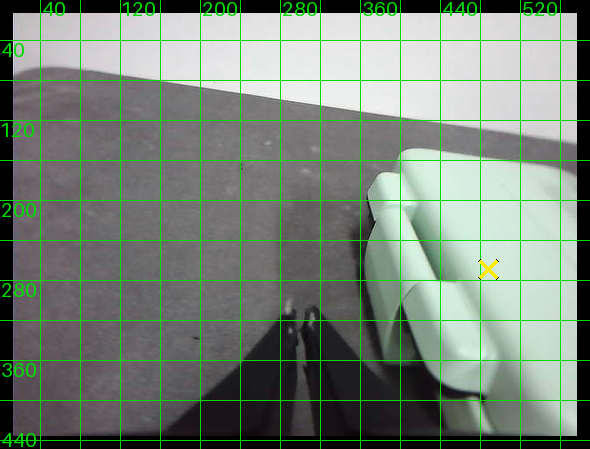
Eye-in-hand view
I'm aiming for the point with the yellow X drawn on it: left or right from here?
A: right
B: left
A
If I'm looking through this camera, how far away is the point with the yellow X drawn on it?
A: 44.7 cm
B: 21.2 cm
B
